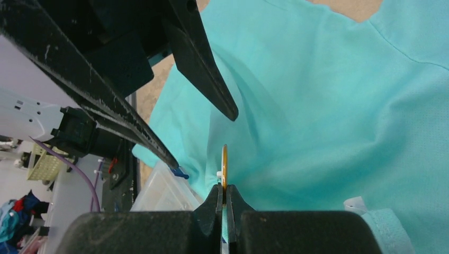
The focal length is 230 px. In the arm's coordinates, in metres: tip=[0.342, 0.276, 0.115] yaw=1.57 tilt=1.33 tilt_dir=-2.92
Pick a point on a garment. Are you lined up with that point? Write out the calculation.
Garment: at (335, 136)
Spot straight below the gripper: (297, 207)
Error right in the image ≈ 0.049 m
Error up in the image ≈ 0.055 m
Image right, in the arm's axes = (cos(yaw), sin(yaw)) = (cos(1.57), sin(1.57)) = (0.001, 1.000)
Image up, in the arm's axes = (-sin(yaw), cos(yaw)) = (-1.000, 0.001)
Move = error right × image right + error up × image up = 0.049 × (0.001, 1.000) + 0.055 × (-1.000, 0.001) = (-0.055, 0.049) m
New position = tip + move = (0.342, 0.276) + (-0.055, 0.049) = (0.287, 0.325) m
Length of the move = √((-0.055)² + 0.049²) = 0.074 m
Lined up (within 0.02 m)? 0.074 ≥ 0.02, so no
